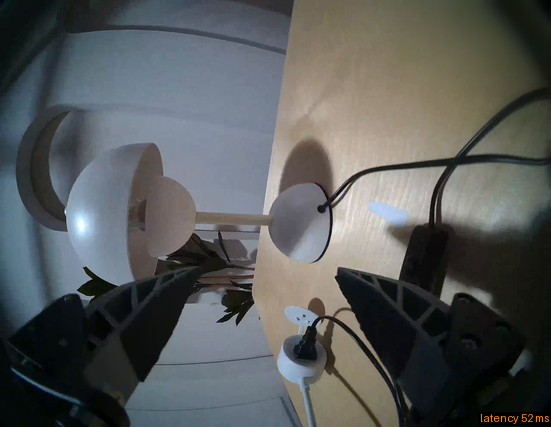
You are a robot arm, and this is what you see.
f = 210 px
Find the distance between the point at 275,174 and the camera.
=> 46.9cm
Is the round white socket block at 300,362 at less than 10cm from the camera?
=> Nope
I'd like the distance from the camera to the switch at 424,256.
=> 12.4cm
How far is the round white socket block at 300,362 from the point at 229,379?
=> 229.5cm
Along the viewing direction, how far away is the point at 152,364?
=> 6.7cm
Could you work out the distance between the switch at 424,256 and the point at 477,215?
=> 4.3cm
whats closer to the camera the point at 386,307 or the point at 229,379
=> The point at 386,307
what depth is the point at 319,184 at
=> 29.4cm
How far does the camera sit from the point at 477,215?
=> 11.0cm
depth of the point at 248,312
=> 193.0cm
